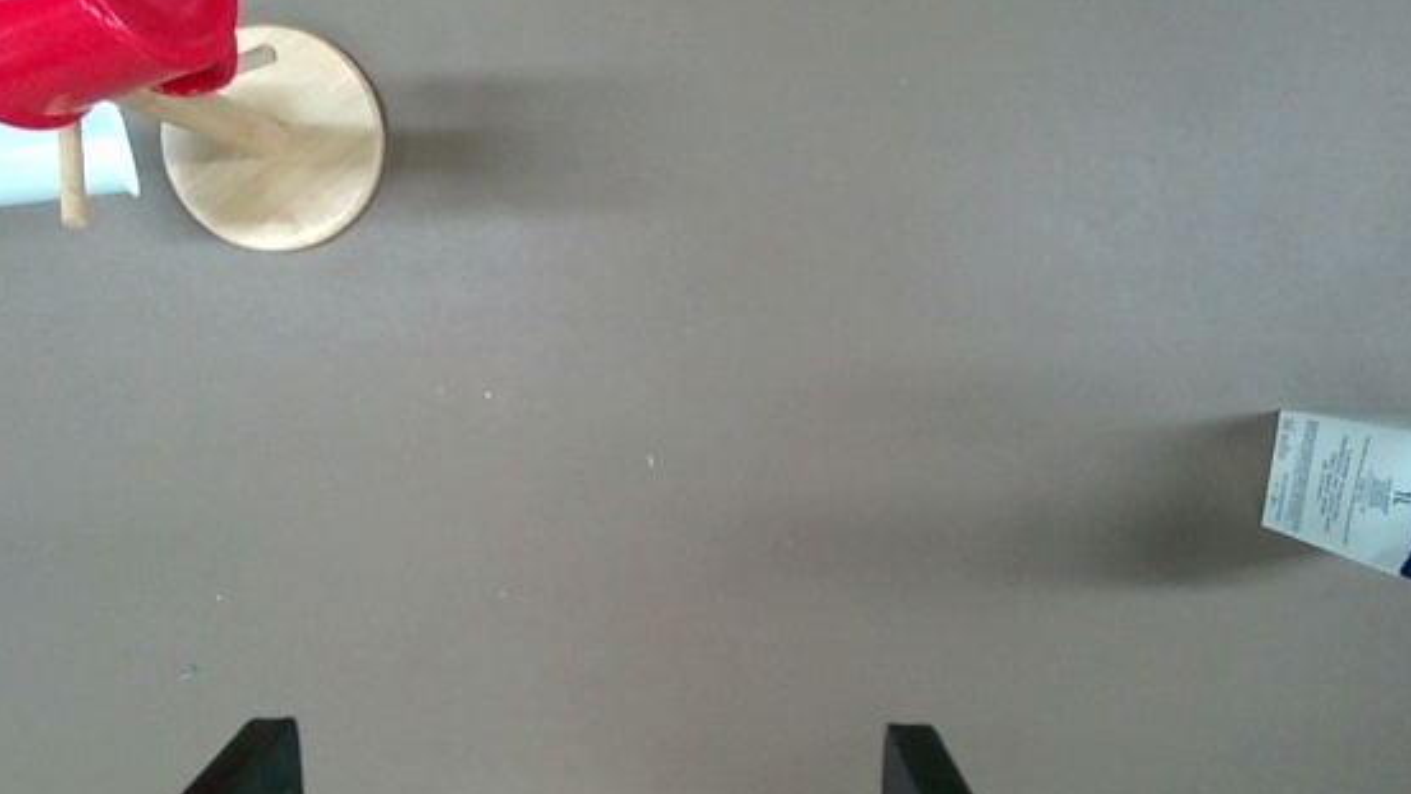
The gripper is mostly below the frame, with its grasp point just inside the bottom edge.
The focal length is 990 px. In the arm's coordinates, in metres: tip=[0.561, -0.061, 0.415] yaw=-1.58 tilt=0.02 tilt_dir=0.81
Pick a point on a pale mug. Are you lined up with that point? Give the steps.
Pale mug: pixel (14, 157)
Going straight down, the gripper lands at: (646, 460)
Error right in the image ≈ -0.252 m
Error up in the image ≈ 0.151 m
Image right, in the arm's axes = (cos(yaw), sin(yaw)) = (cos(-1.58), sin(-1.58)) = (-0.009, -1.000)
Image up, in the arm's axes = (-sin(yaw), cos(yaw)) = (1.000, -0.009)
Move = error right × image right + error up × image up = -0.252 × (-0.009, -1.000) + 0.151 × (1.000, -0.009) = (0.153, 0.251) m
New position = tip + move = (0.561, -0.061) + (0.153, 0.251) = (0.714, 0.190) m
Distance to move = √(0.153² + 0.251²) = 0.294 m
Lined up (within 0.02 m)? 0.294 ≥ 0.02, so no
